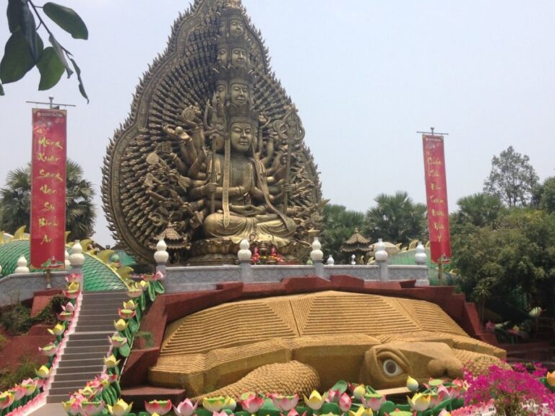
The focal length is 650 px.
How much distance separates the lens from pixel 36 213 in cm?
1388

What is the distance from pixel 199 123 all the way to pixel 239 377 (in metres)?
8.08

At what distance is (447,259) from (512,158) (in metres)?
28.5

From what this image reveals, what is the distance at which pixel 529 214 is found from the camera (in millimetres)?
24198

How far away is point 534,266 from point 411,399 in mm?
12936

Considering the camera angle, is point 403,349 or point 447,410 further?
point 403,349

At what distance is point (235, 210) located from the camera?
16.7 m

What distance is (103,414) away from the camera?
7760mm

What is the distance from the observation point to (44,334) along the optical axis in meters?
12.1

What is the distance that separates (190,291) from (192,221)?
392cm

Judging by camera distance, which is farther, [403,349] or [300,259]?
[300,259]

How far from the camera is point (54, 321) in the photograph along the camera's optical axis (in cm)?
1255

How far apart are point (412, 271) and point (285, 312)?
14.9 ft

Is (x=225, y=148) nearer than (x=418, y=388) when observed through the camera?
No

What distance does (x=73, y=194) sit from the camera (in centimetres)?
2406

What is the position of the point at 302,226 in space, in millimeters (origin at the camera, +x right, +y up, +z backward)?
(690, -508, -17815)

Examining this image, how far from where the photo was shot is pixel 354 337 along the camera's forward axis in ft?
37.4

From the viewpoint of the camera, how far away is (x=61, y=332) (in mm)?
11388

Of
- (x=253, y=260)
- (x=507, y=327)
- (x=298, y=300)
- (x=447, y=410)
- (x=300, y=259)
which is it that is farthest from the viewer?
(x=507, y=327)

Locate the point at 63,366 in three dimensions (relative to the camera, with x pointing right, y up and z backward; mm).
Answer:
(-3750, -2778, -11450)

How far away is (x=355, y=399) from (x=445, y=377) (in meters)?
2.21

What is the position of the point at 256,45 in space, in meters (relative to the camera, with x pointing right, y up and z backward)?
(-0.62, 4.76, -18.88)

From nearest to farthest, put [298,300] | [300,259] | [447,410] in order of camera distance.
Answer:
[447,410]
[298,300]
[300,259]
